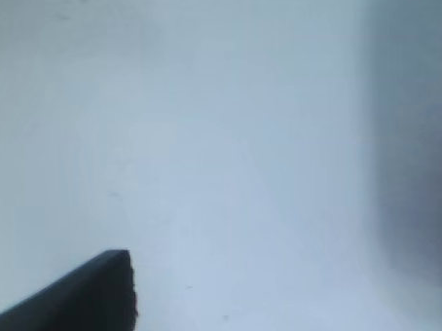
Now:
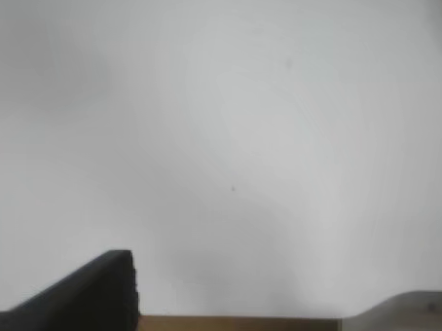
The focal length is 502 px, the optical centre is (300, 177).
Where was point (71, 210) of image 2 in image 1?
out of view
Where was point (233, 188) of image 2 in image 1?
out of view
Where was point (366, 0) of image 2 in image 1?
[311, 263]
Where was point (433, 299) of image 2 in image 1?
out of view
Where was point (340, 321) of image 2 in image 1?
out of view
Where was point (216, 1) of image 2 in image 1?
[146, 267]
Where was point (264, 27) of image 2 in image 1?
[201, 291]
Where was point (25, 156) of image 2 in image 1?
out of view
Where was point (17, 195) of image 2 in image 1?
out of view
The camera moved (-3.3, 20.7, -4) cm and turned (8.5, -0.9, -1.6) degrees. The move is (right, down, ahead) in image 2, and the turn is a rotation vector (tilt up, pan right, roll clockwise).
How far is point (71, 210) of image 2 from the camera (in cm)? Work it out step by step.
Match in image 1: out of view, so can't triangulate
Depth by eye ≈ 35.2 cm
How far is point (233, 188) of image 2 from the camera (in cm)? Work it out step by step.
Match in image 1: out of view, so can't triangulate
Depth by eye ≈ 34.6 cm
